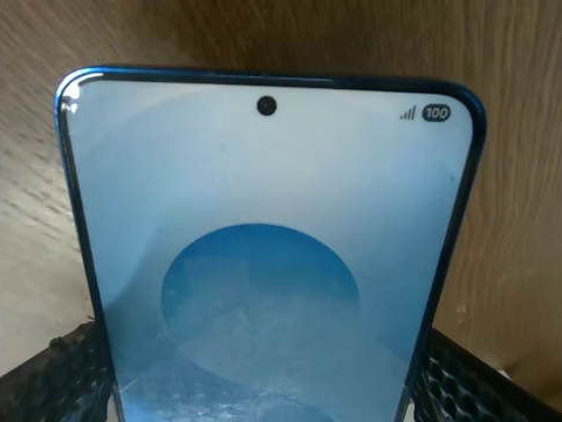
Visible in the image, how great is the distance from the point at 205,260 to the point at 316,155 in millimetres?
32

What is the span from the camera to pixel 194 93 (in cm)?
6.6

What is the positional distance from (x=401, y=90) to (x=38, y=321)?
19.2cm

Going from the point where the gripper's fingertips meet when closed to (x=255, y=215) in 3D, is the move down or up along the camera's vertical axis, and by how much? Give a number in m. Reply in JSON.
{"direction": "up", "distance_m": 0.033}

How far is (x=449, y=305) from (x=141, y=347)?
26.1 cm

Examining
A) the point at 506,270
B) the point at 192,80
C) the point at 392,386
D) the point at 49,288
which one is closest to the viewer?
the point at 192,80

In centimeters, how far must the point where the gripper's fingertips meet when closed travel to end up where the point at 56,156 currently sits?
8.9

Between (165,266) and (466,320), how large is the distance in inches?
12.36

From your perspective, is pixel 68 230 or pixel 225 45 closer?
pixel 225 45

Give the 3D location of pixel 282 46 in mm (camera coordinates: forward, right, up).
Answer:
(114, 0, 49)

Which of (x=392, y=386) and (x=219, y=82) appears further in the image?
(x=392, y=386)

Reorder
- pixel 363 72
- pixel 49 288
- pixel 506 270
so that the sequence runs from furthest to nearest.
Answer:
pixel 506 270
pixel 49 288
pixel 363 72

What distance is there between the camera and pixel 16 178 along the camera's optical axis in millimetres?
122

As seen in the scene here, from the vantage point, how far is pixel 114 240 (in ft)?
0.257

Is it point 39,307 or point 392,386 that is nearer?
point 392,386

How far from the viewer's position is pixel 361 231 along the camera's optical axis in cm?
7.7

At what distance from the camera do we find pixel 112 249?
7.9cm

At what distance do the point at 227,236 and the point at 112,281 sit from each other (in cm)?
2.8

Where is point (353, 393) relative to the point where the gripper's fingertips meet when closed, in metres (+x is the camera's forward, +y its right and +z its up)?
(0.001, 0.022, -0.012)

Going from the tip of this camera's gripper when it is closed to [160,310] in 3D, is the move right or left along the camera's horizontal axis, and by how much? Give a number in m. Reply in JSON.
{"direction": "left", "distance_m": 0.023}

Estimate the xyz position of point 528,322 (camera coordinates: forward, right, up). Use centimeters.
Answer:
(37.4, 24.1, -10.9)

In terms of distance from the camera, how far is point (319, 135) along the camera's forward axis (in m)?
0.070

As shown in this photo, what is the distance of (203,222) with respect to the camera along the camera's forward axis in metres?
0.076

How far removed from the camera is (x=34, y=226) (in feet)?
0.452

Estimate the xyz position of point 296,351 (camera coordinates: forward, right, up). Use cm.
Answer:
(9.0, 0.4, -3.3)

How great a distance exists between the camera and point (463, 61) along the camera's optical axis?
0.135 meters
